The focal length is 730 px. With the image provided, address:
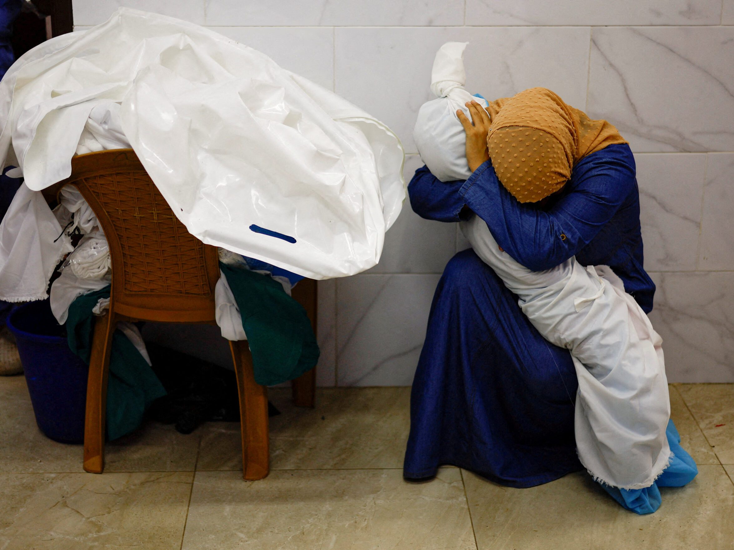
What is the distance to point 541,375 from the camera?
1.70 meters

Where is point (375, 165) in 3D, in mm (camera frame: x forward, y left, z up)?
(1595, -18, 239)

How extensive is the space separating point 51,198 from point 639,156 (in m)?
1.56

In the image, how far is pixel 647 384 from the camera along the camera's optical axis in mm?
1598

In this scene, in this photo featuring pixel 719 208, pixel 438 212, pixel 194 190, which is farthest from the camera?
pixel 719 208

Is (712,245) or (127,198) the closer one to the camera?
(127,198)

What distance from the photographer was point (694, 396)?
7.17 feet

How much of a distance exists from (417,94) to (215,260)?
76 centimetres

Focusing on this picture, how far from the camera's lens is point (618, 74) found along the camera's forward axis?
1.99 metres

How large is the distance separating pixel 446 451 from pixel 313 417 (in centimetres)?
41

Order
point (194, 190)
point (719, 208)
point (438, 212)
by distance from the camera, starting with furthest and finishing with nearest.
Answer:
1. point (719, 208)
2. point (438, 212)
3. point (194, 190)

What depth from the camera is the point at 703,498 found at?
174cm

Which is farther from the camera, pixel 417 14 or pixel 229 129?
pixel 417 14

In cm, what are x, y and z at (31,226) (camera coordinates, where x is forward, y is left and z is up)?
(159, 74, 11)

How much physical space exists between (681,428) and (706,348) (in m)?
0.34

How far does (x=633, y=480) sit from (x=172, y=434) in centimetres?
116

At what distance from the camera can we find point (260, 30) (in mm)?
1914

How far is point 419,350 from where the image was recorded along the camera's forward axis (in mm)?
2204

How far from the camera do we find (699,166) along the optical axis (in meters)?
2.07

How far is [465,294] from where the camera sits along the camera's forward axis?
1721mm

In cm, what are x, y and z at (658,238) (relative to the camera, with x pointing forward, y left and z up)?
(213, -84, 10)

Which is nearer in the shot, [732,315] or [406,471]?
[406,471]

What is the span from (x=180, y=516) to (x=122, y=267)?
578 millimetres
